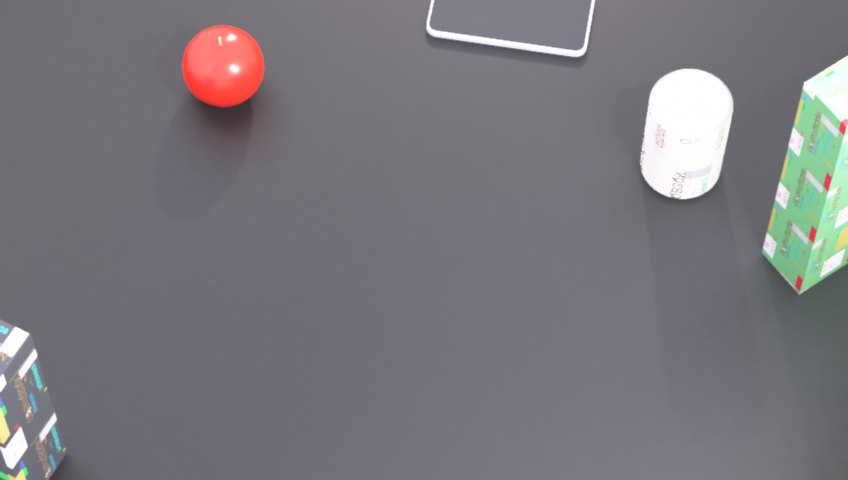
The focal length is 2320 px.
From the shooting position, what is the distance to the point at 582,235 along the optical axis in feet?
6.92

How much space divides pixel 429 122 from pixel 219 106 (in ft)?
0.65

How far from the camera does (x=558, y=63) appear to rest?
2207 millimetres

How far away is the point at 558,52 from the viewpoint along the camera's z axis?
220.8cm

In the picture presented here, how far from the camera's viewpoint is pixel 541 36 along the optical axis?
221.3 cm

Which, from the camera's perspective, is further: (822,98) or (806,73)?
(806,73)

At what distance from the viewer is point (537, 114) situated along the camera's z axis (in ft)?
7.14

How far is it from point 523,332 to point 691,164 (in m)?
0.21

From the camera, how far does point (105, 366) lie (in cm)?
204.1

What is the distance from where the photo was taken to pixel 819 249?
6.630 feet

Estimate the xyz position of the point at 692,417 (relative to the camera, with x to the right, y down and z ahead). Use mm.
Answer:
(234, 154, 2016)

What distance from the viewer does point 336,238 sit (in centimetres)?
210.8

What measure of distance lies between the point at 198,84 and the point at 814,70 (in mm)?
584

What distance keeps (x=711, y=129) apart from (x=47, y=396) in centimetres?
62.1

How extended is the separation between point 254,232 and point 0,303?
23.7cm

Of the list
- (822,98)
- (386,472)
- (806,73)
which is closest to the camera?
(822,98)

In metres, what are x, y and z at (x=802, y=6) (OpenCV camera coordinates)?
(0.366, -0.226, 2.241)

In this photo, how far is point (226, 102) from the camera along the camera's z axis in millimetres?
2148

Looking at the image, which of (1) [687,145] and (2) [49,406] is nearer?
(2) [49,406]

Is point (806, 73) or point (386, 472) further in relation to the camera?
point (806, 73)

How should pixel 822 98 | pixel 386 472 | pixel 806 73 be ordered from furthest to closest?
pixel 806 73, pixel 386 472, pixel 822 98

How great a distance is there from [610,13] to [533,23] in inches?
3.06

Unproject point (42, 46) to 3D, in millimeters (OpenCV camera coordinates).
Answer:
(-365, -185, 2217)
